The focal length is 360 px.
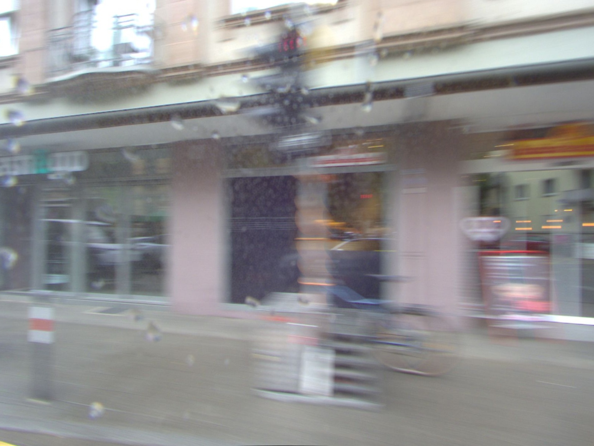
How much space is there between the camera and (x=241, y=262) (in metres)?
6.09

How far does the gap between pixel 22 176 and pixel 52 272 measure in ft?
7.81

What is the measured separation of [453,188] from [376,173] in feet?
3.59

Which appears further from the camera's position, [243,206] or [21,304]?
[21,304]

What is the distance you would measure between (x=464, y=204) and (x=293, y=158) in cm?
313

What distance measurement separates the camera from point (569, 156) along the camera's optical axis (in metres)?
5.43

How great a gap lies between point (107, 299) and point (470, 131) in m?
6.84

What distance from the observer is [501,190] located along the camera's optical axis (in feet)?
56.0

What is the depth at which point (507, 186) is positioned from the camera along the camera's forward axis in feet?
54.7

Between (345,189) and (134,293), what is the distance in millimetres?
7551

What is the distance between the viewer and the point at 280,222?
19.6ft

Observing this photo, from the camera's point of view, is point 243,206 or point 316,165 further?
point 243,206

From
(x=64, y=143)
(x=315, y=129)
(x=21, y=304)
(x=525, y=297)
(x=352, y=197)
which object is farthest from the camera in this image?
(x=352, y=197)

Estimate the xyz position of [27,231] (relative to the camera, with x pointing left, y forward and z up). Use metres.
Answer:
(6.32, 8.26, -0.19)

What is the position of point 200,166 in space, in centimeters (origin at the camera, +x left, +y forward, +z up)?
(171, 637, 96)

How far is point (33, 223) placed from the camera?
8.31 metres

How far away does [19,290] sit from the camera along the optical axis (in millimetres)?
7672

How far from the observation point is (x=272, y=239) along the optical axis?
5988 millimetres

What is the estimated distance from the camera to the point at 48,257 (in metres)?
7.44

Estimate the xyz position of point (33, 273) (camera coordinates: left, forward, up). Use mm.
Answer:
(6178, 8260, -1133)

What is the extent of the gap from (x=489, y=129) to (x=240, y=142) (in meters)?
3.93

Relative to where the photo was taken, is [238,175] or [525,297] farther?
[238,175]

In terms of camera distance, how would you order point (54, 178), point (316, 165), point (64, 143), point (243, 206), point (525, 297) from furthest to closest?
point (54, 178), point (64, 143), point (243, 206), point (525, 297), point (316, 165)
